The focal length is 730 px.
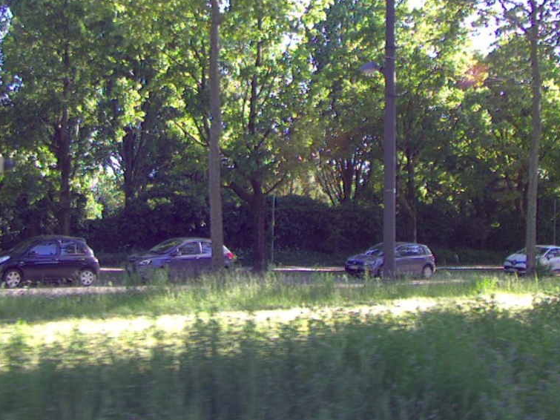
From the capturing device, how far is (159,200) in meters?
35.3

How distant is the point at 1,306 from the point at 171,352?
760 cm

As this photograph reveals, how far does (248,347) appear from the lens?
474 cm

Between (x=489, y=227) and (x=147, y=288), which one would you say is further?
(x=489, y=227)

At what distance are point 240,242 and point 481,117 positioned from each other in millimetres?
13437

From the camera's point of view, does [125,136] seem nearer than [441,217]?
Yes

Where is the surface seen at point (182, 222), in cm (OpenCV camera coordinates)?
(-501, 64, 3670)

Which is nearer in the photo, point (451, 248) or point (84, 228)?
point (84, 228)

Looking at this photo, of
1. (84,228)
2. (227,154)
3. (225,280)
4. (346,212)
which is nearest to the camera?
(225,280)

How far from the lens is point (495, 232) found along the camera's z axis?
182 feet

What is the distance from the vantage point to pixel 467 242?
55.7m

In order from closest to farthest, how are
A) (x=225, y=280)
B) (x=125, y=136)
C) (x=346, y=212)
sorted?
(x=225, y=280)
(x=125, y=136)
(x=346, y=212)

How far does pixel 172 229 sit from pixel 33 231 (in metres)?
7.23

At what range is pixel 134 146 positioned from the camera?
38009mm

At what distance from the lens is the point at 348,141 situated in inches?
1494

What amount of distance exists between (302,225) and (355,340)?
119ft

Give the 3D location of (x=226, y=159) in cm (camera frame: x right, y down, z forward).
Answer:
(-215, -190, 2875)

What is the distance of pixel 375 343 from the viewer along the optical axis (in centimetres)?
523

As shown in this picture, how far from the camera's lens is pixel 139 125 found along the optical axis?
124 ft

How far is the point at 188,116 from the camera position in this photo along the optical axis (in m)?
33.0

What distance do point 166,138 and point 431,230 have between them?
65.0 feet

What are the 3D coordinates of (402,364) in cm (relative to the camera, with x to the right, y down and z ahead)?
(83, 103, 526)

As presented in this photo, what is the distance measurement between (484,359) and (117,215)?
102 feet
